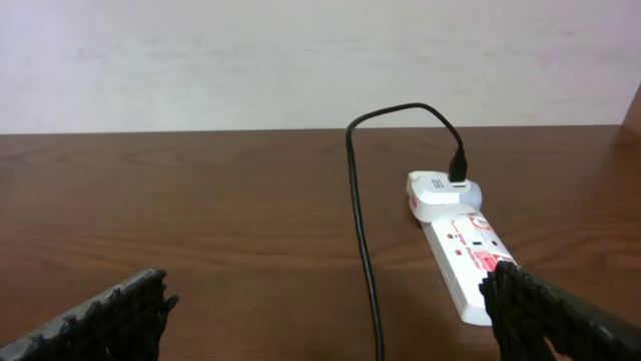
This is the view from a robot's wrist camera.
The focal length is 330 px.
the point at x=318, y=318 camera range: 27.1 cm
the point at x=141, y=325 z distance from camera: 8.1 cm
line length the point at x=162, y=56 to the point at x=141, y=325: 57.4 cm
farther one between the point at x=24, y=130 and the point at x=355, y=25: the point at x=24, y=130
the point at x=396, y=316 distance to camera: 27.0 cm
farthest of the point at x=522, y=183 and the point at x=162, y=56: the point at x=162, y=56
